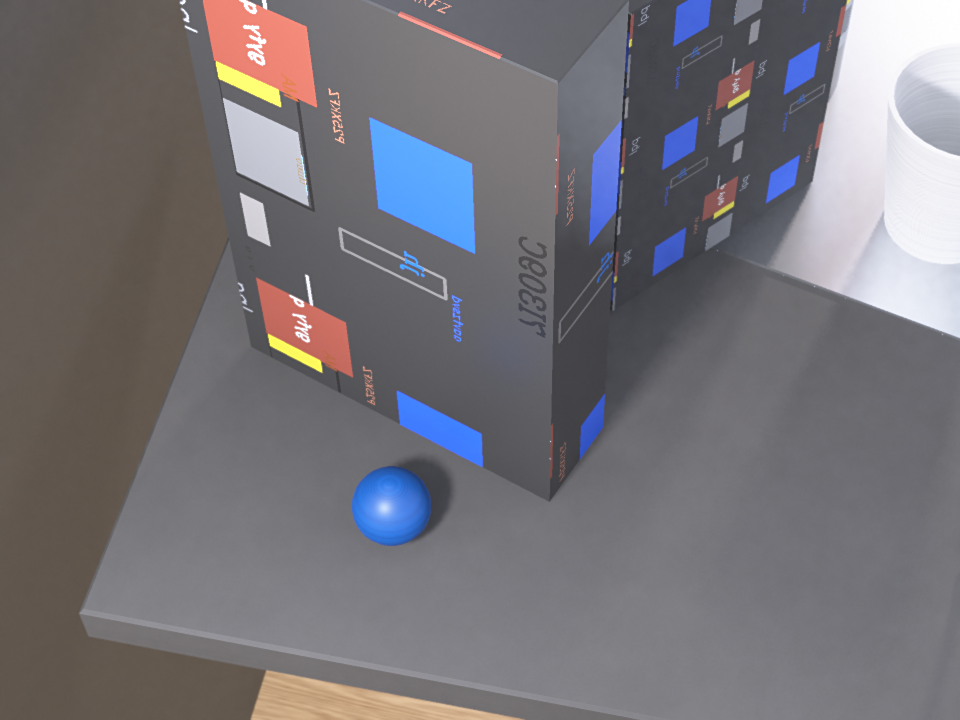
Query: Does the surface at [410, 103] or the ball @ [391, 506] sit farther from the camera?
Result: The ball @ [391, 506]
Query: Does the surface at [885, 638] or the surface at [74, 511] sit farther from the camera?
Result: The surface at [74, 511]
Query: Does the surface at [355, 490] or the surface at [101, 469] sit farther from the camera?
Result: The surface at [101, 469]
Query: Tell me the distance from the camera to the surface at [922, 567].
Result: 881 millimetres
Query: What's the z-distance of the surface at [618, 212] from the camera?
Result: 913 millimetres
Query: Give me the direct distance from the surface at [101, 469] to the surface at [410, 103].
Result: 547 millimetres
